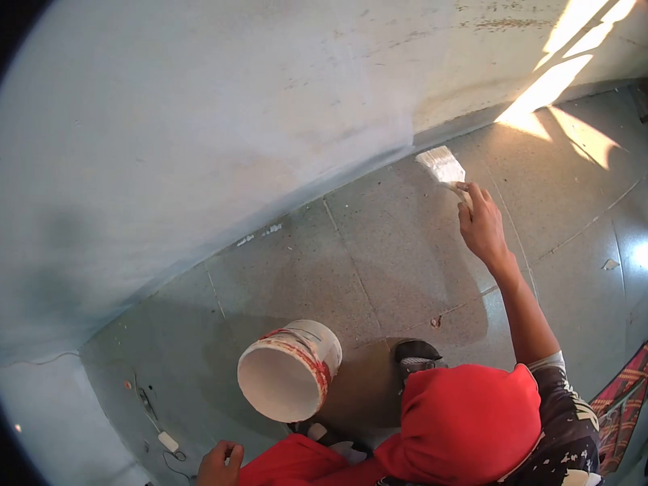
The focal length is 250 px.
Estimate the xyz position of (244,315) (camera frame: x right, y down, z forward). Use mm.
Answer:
(-216, 193, 630)

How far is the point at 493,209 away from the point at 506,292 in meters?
0.140

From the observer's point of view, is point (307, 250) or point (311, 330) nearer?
point (311, 330)

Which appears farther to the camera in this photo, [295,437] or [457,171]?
[295,437]

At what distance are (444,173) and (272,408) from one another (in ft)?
1.876

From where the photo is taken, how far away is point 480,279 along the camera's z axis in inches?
18.72

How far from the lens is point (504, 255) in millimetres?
324

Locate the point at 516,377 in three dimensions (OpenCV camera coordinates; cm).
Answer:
(17.0, 12.2, 14.8)

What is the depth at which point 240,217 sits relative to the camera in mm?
519

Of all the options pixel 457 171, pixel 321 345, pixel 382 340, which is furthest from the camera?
pixel 382 340

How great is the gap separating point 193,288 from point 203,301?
55mm

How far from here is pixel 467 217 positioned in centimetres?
38.0

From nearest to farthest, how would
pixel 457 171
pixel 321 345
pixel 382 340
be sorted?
pixel 457 171 < pixel 321 345 < pixel 382 340

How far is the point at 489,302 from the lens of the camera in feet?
1.531

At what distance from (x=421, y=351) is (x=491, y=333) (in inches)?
7.17

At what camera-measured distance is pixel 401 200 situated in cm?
53.8

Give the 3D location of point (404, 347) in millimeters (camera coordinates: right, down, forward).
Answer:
(176, 233, 496)

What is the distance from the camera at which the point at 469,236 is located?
0.361 meters

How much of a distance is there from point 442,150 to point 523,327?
1.187ft

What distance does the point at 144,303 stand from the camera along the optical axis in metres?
0.754

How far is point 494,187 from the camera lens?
1.570 feet

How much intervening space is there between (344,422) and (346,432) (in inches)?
1.29
